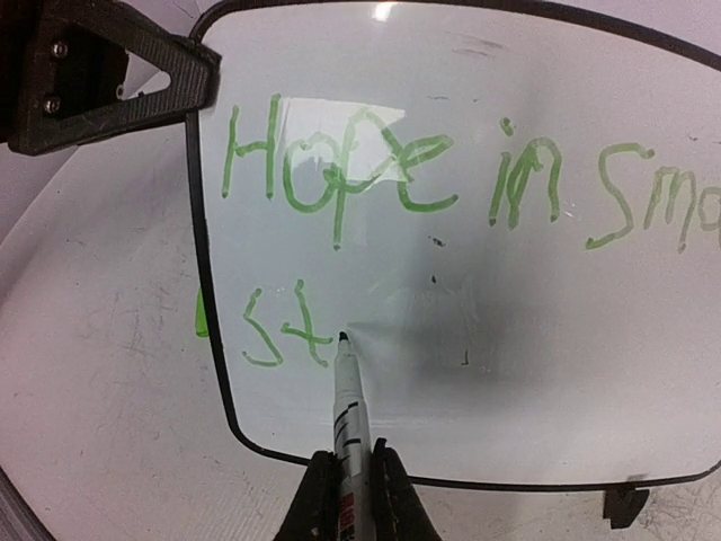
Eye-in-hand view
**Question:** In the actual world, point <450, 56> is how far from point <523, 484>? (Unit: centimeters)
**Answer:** 19.4 centimeters

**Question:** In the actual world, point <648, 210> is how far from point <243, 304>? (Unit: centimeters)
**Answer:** 15.9 centimeters

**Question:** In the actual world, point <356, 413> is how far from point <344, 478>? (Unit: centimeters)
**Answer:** 2.3 centimeters

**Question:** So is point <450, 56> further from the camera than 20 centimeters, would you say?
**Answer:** no

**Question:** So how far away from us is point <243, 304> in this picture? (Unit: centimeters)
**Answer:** 15.5 centimeters

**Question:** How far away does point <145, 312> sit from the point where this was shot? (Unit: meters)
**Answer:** 0.295 meters

